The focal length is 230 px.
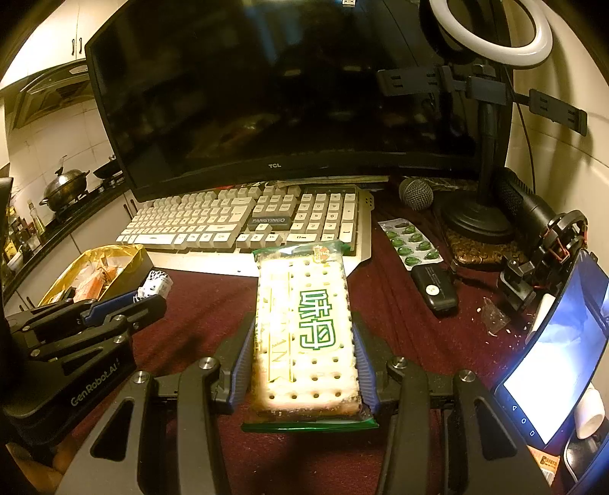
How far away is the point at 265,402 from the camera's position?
0.277 feet

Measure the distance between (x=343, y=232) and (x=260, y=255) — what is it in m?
0.130

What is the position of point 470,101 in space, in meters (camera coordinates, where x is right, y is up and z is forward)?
(0.223, 0.207, 0.201)

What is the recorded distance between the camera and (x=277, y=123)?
292 millimetres

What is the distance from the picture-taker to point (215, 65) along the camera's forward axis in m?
0.235

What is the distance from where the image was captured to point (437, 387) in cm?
6.6

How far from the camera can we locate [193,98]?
0.274 meters

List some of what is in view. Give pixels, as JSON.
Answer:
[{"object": "lit phone", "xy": [559, 361]}]

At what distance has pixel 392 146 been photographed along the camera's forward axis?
0.931 ft

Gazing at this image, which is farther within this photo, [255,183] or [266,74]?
[255,183]

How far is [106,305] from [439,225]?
352 millimetres

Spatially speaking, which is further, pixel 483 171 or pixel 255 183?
pixel 255 183

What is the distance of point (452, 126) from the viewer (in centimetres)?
23.8

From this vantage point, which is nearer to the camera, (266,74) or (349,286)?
(349,286)

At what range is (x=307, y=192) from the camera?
0.317 meters

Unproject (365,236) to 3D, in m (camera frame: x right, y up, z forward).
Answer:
(0.070, 0.023, 0.258)

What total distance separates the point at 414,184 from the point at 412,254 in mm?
119

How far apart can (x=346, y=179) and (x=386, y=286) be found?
7.32 inches
